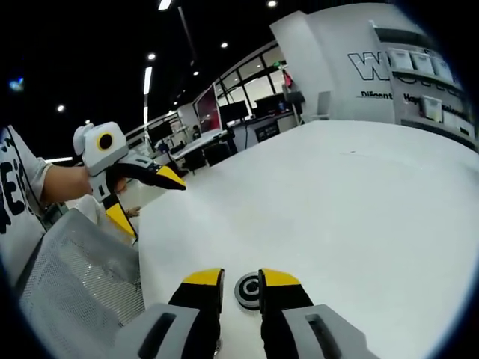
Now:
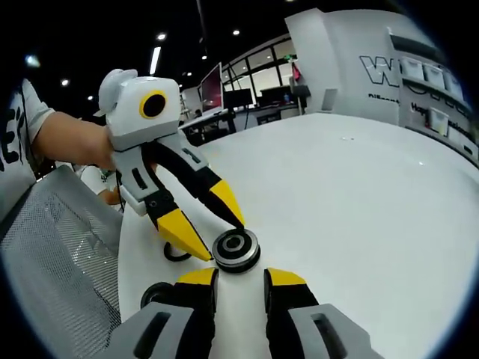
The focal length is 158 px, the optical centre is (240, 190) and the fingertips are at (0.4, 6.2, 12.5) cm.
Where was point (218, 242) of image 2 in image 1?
[240, 285]
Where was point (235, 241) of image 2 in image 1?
[253, 285]
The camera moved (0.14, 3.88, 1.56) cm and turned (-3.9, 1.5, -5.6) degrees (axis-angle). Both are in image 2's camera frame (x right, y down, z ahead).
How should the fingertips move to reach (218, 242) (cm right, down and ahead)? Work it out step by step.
Match in image 1: (240, 285)
Lens distortion: too large to triangulate
Estimated depth ≈ 13.7 cm
Right of the camera ≈ -2.0 cm
Down from the camera ≈ 4.7 cm
Offset = (right, down, depth) - fingertips = (-2.0, 4.7, 13.7) - (0.4, 6.2, 12.5) = (-2.4, -1.5, 1.2) cm
Would the fingertips close on that exact spot? maybe
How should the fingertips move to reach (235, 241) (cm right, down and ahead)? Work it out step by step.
Match in image 1: (253, 285)
Lens distortion: too large to triangulate
Estimated depth ≈ 13.6 cm
Right of the camera = (x - centre x) * depth / focal length = (235 - 240) * 13.6 / 158 = -0.4 cm
Down from the camera = (y - centre y) * depth / focal length = (241 - 190) * 13.6 / 158 = 4.4 cm
Offset = (right, down, depth) - fingertips = (-0.4, 4.4, 13.6) - (0.4, 6.2, 12.5) = (-0.8, -1.8, 1.1) cm
Would the fingertips close on that exact spot? maybe
